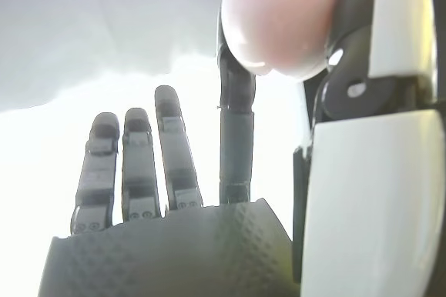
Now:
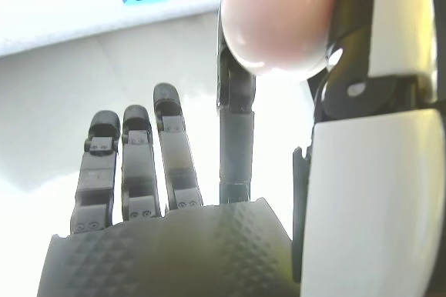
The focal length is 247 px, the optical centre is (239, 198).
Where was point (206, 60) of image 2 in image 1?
[209, 18]
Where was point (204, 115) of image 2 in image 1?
[200, 76]
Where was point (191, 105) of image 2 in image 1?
[187, 62]
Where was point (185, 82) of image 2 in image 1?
[184, 36]
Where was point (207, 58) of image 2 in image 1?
[210, 16]
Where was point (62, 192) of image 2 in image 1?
[25, 133]
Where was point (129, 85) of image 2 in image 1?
[121, 24]
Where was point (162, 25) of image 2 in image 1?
out of view
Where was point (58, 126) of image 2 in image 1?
[29, 52]
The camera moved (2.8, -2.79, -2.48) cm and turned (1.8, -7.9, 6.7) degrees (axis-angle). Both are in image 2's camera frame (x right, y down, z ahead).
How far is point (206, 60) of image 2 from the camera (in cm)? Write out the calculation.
In image 1: (209, 18)
Lens distortion: too large to triangulate
Depth ≈ 38.8 cm
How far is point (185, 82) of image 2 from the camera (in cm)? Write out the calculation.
In image 1: (184, 36)
Lens distortion: too large to triangulate
Depth ≈ 36.9 cm
